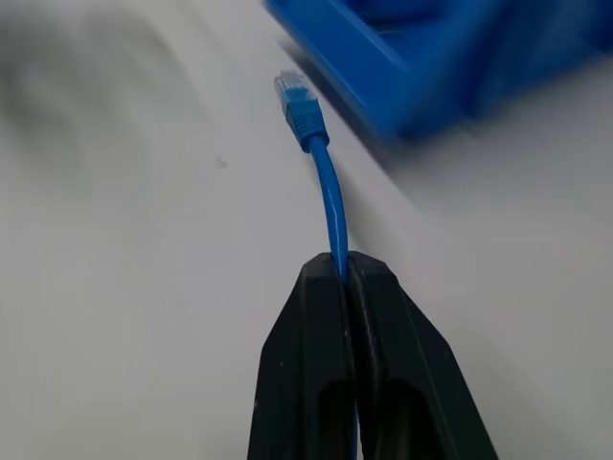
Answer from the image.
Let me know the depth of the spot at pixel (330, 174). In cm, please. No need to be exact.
It's roughly 10 cm from the lens.
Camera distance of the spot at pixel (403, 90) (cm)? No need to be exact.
Close to 15 cm.
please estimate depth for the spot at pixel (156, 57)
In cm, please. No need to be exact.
I'd say 24 cm.
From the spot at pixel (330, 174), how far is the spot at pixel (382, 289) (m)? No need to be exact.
About 0.04 m, straight-line.
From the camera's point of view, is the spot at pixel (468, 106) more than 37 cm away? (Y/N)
N
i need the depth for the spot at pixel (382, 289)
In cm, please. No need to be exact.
The spot at pixel (382, 289) sits about 7 cm away.
